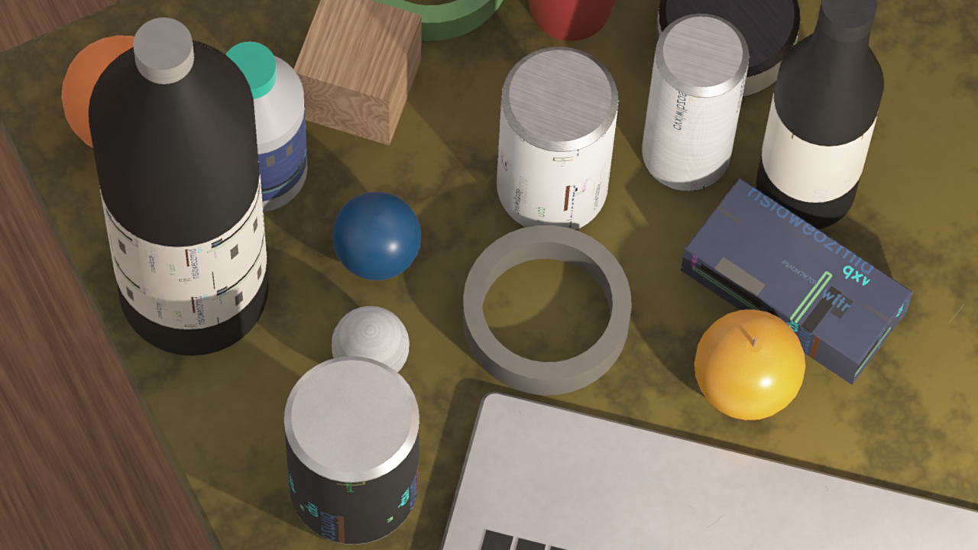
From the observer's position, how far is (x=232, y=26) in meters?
2.25

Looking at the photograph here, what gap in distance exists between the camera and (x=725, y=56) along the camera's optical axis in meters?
2.10

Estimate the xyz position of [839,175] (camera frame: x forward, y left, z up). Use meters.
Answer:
(2.134, -0.201, 0.057)

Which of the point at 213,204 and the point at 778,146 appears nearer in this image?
the point at 213,204

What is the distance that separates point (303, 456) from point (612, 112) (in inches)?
10.48

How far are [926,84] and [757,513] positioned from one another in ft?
0.99

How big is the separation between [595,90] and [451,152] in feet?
0.48

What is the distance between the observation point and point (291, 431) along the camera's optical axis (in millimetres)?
2025

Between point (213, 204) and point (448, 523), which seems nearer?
point (213, 204)

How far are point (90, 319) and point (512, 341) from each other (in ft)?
2.82

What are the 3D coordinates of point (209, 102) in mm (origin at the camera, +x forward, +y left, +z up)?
(1927, 145, 89)

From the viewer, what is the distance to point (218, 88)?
6.345 feet

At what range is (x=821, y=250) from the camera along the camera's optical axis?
84.99 inches

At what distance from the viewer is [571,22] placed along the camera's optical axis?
2.22 metres

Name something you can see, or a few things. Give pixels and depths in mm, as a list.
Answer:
- can (556, 138): 2085 mm

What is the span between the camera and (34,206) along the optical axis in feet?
9.84

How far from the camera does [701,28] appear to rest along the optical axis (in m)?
2.10
